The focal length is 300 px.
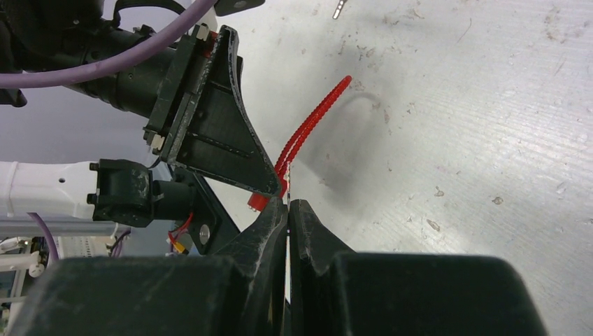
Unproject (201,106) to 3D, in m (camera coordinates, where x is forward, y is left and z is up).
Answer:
(0.209, 0.064, 0.042)

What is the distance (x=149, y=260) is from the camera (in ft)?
0.112

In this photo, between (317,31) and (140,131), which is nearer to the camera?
(317,31)

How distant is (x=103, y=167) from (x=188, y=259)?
0.445m

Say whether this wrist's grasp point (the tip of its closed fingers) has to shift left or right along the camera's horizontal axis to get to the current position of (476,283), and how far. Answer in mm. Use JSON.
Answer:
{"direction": "right", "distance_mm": 23}

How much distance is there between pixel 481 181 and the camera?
20.1 centimetres

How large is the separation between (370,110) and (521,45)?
4.56 inches

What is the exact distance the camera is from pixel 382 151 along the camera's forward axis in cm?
26.0

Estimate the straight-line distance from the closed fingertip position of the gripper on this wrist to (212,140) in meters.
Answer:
0.091

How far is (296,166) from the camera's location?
340mm

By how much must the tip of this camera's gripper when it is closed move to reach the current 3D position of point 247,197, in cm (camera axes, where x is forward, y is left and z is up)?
(25.1, 5.8, -2.1)

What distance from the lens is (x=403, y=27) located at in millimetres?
263

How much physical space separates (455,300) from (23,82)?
22.9 cm

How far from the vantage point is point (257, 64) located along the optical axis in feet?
1.414

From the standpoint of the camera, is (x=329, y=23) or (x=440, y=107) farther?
(x=329, y=23)

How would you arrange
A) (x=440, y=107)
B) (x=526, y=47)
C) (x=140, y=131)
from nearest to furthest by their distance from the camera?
(x=526, y=47) → (x=440, y=107) → (x=140, y=131)

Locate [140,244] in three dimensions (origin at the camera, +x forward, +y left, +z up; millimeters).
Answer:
(679, 345, -174)

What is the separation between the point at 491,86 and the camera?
205 millimetres

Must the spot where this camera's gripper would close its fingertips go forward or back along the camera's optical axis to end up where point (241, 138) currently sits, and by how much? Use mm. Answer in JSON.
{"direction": "forward", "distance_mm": 69}

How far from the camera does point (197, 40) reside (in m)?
0.201

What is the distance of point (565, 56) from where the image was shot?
17.8 cm

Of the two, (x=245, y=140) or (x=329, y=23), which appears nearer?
(x=245, y=140)

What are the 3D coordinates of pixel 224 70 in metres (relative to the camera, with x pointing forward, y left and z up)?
(0.209, 0.048, 0.067)

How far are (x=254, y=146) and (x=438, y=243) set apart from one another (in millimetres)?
149

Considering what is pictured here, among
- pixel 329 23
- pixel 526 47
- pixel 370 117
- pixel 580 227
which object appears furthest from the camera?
pixel 329 23

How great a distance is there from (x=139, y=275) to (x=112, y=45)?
0.223 m

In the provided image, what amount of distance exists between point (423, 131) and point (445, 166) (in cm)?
3.2
